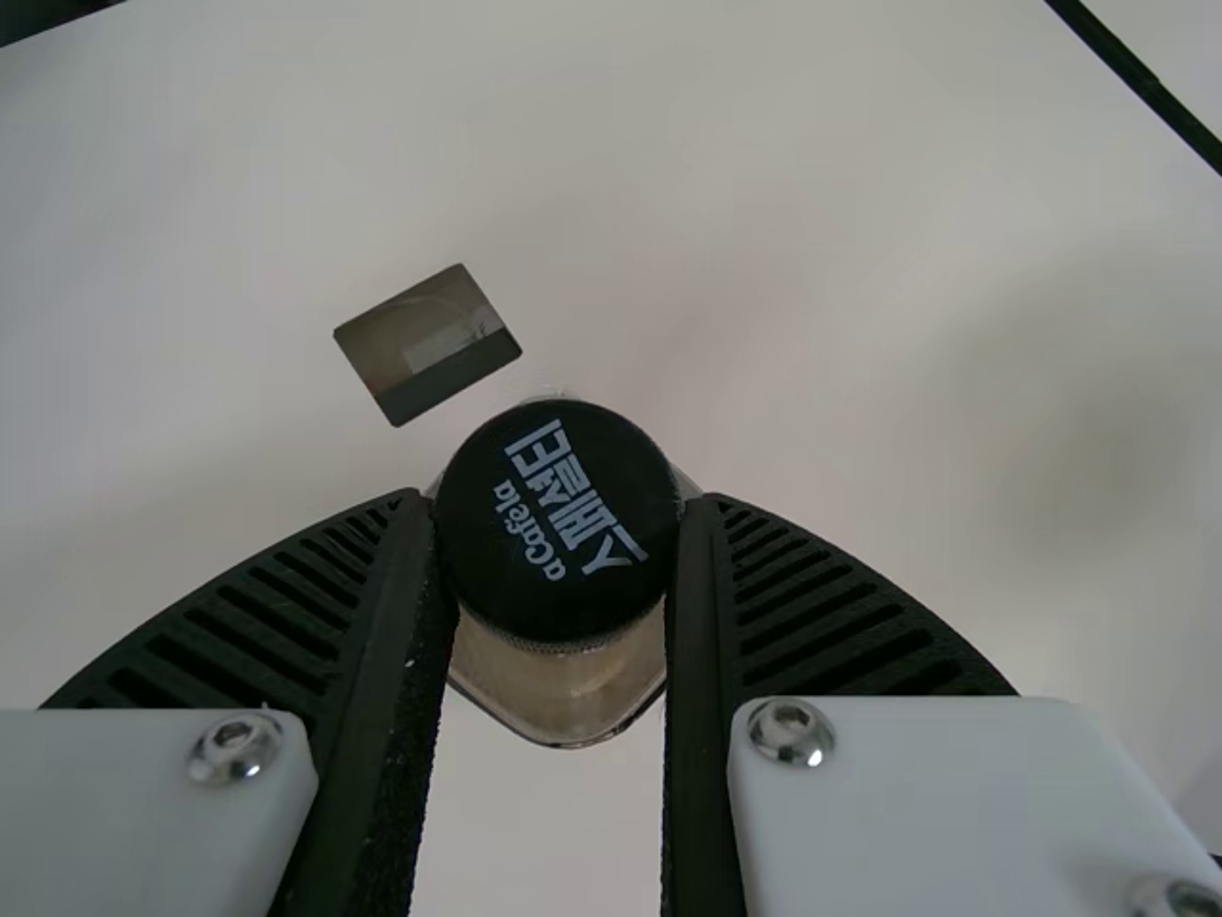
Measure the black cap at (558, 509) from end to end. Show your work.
Real span ≈ 4.0 cm
Edge pixels: (558, 400), (558, 648)
Apparent span = 648 − 400 = 248 px
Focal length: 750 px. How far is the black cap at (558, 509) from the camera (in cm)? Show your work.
Distance = focal length × real span / apparent span = 750 × 4.0 / 248 = 12.1 cm
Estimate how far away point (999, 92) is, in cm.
37.7
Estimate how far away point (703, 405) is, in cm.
31.0
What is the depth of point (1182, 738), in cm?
28.7
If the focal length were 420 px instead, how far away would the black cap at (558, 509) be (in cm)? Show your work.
Distance = focal length × real span / apparent span = 420 × 4.0 / 248 = 6.8 cm
